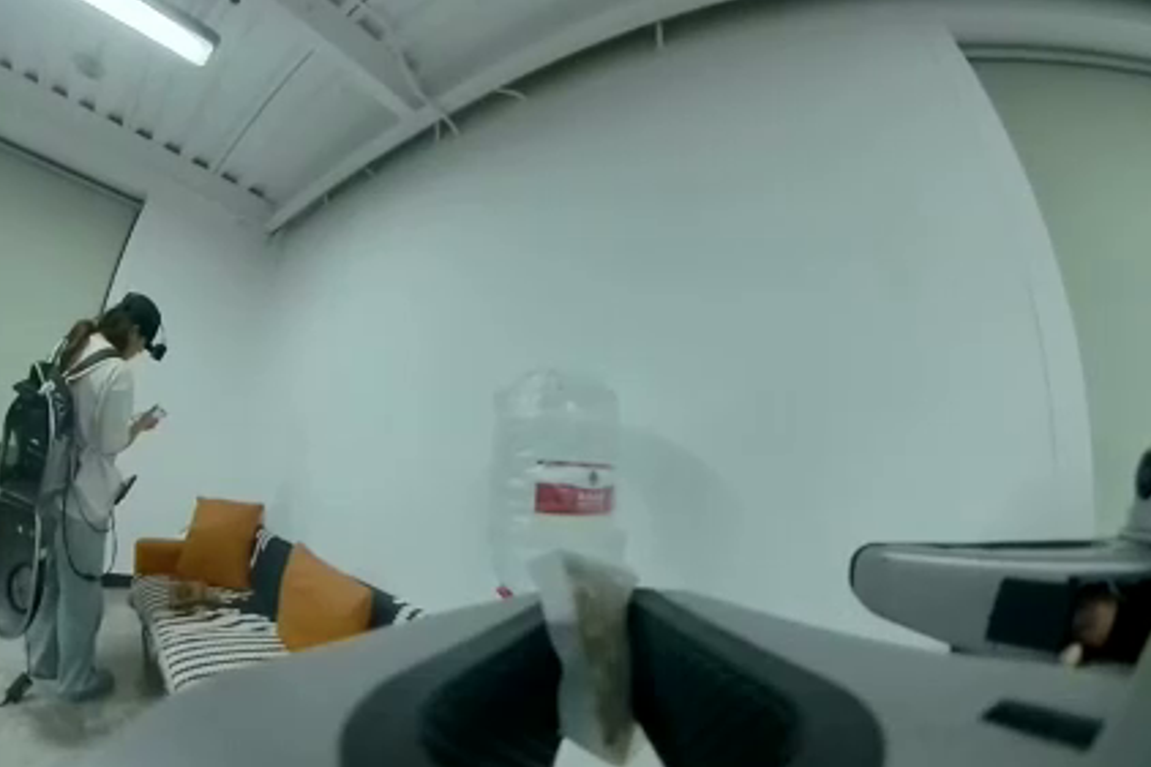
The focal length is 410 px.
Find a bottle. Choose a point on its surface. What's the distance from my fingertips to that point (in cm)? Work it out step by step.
Where the fingertips would meet: at (639, 577), depth ≈ 11.0 cm
Bottle: at (552, 459), depth ≈ 75.1 cm
Forward = object depth − fingertip depth = 75.1 − 11.0 = 64.1 cm
Right of the fingertips ≈ -11.8 cm
Down from the fingertips ≈ 8.0 cm
Distance = √(forward² + right² + down²) = √(64.1² + (-11.8)² + 8.0²) = 65.7 cm
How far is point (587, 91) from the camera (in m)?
1.39
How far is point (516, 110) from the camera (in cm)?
155.5
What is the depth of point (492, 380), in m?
1.24
